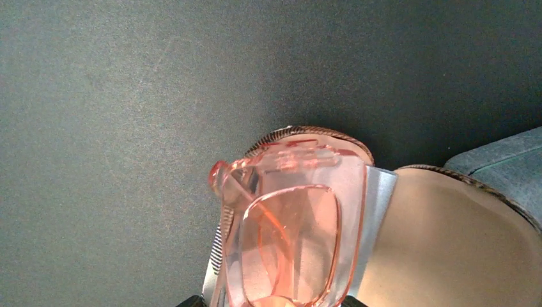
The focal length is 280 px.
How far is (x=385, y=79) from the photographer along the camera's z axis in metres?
0.114

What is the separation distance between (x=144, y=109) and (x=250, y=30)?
5.6 cm

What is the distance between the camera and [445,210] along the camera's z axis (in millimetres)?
89

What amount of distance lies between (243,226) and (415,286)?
61mm

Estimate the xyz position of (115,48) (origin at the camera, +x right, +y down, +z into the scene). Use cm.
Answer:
(-6.2, -4.3, 11.2)

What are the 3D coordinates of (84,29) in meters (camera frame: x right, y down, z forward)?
(-0.073, -0.050, 0.110)

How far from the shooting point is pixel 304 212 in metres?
0.088

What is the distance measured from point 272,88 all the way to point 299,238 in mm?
62

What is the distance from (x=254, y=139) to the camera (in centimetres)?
12.3

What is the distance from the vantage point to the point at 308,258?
0.089 m

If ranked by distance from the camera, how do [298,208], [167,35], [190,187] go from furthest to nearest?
[190,187] > [167,35] > [298,208]

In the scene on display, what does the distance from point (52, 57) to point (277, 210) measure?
0.367 ft

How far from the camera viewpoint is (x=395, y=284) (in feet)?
0.310

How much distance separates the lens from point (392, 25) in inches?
4.26

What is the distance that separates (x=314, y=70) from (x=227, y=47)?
37 millimetres

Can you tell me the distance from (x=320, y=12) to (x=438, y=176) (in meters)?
0.074

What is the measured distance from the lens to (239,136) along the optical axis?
0.122 m

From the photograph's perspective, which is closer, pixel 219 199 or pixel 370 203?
pixel 370 203

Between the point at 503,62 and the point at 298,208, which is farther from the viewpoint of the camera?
the point at 503,62

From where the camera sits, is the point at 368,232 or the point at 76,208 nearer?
the point at 368,232

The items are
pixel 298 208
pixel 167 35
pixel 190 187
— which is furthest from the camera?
pixel 190 187

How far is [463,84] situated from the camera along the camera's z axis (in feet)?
0.376

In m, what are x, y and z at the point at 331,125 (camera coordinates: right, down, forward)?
(0.028, -0.013, 0.121)
